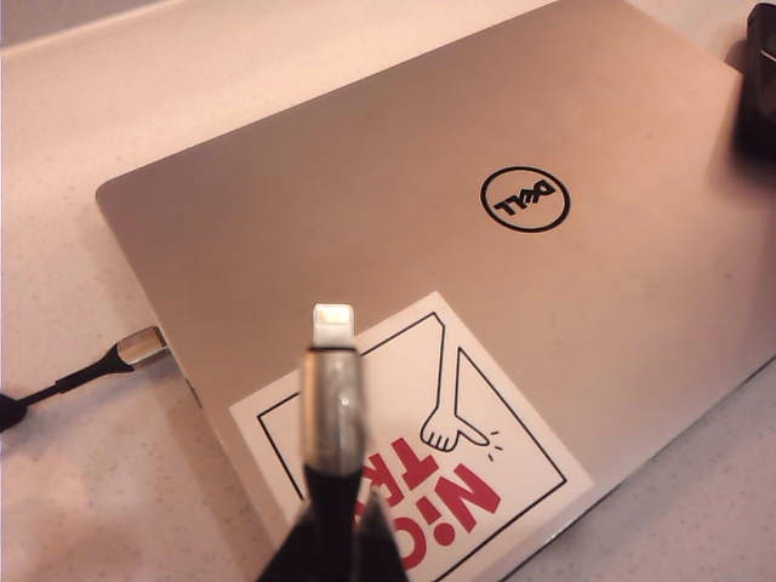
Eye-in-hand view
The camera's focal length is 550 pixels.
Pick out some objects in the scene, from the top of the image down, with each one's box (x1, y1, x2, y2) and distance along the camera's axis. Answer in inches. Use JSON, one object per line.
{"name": "silver Dell laptop", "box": [97, 0, 776, 541], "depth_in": 10.2}
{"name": "black USB cable", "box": [0, 326, 167, 432], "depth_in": 8.5}
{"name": "black plastic object", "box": [0, 344, 135, 432], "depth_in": 8.1}

